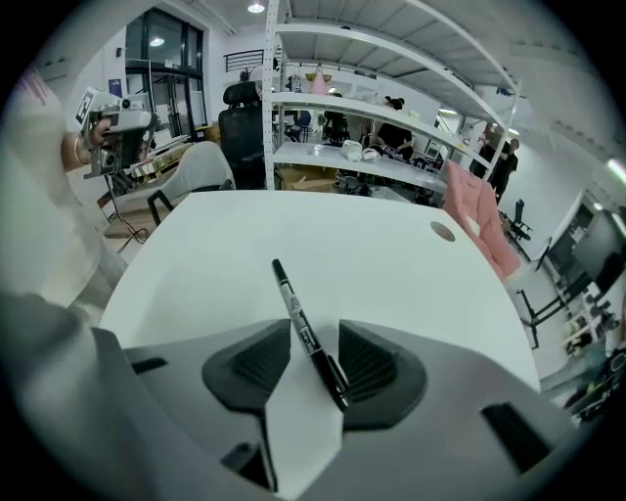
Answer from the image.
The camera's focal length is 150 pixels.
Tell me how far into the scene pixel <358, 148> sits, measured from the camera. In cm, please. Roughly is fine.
~85 centimetres
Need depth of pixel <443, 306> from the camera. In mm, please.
~136 millimetres
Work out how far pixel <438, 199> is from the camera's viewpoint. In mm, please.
~1461 millimetres
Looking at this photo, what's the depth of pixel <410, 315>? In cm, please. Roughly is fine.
~13 centimetres
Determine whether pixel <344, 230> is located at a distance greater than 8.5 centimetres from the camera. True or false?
true
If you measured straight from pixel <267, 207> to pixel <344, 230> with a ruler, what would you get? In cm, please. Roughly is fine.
~13 centimetres
